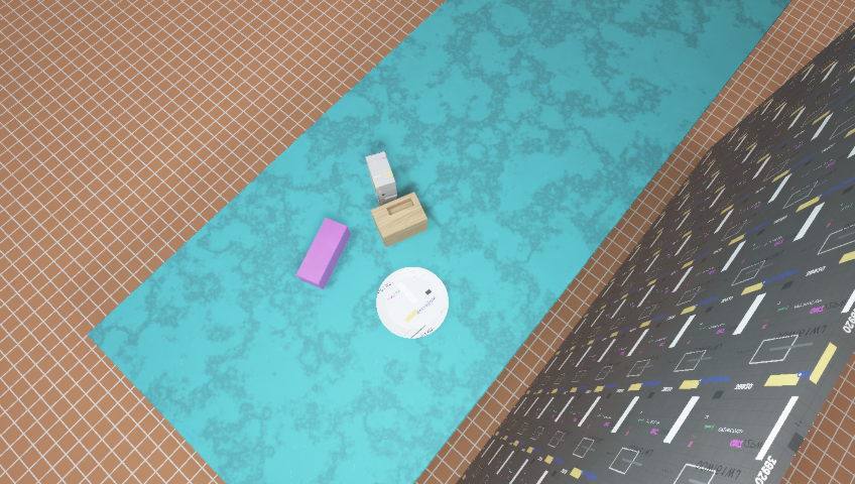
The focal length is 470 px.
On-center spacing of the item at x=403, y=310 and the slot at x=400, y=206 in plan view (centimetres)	18.1
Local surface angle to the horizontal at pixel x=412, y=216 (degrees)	0
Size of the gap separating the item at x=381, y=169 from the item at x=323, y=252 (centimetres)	8.5
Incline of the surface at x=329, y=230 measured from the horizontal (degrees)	0
